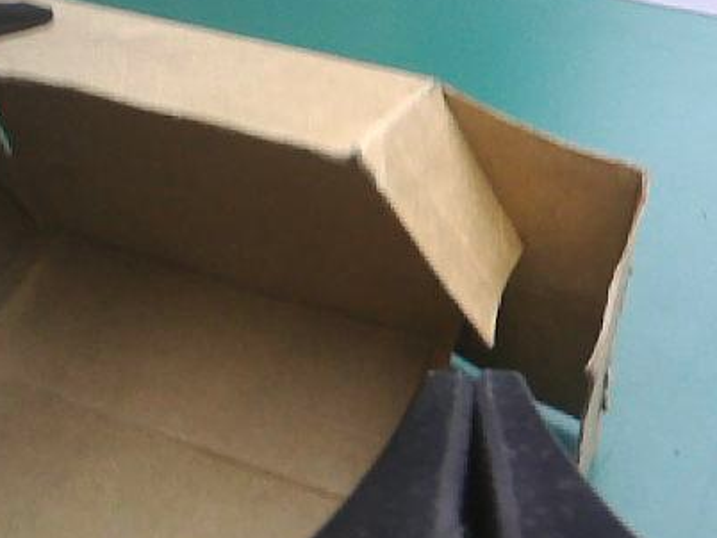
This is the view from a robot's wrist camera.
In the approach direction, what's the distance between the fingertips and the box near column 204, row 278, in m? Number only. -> 0.373
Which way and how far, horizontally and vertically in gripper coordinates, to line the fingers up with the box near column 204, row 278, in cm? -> left: 15.6, down: 15.6
